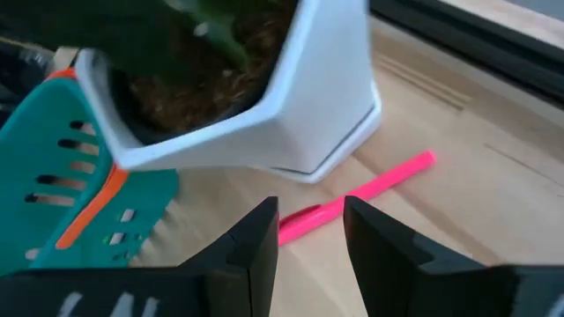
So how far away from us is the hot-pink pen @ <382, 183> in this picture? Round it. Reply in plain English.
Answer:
It's 20 centimeters away.
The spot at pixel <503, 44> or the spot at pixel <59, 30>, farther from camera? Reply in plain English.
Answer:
It's the spot at pixel <503, 44>.
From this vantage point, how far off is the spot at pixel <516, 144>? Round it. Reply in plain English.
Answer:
Depth: 17 centimeters.
